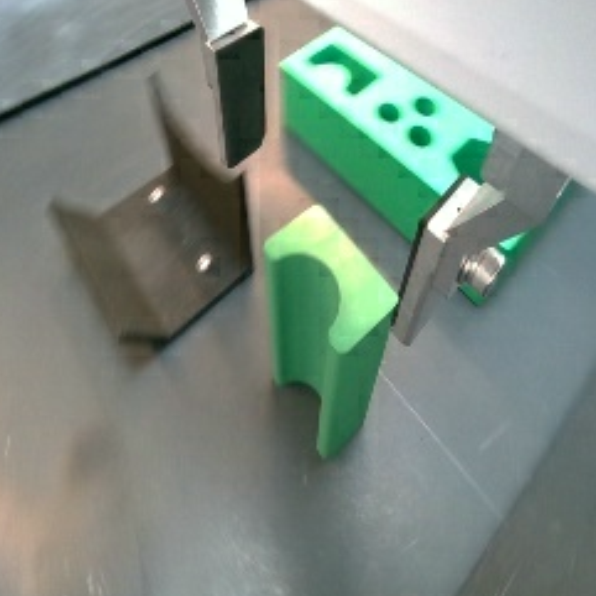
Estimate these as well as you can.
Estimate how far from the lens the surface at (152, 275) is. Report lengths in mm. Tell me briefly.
296 mm or so.
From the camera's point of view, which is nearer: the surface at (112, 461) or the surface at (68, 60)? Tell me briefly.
The surface at (112, 461), it seems.
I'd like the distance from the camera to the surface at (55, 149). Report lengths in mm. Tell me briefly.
374 mm, roughly.
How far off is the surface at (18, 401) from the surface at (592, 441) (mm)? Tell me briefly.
361 mm
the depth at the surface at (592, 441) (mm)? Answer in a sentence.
The surface at (592, 441) sits about 226 mm away.
